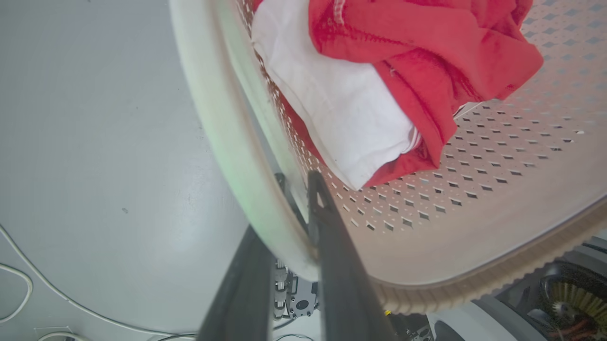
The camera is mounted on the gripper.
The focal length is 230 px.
**Say the depth of pixel (381, 120). (in cm) Leave out the unit.**
17

**Say the depth of pixel (180, 260). (in cm) Leave out the unit.**
57

**Say the depth of pixel (163, 186). (in cm) Leave out the unit.**
50

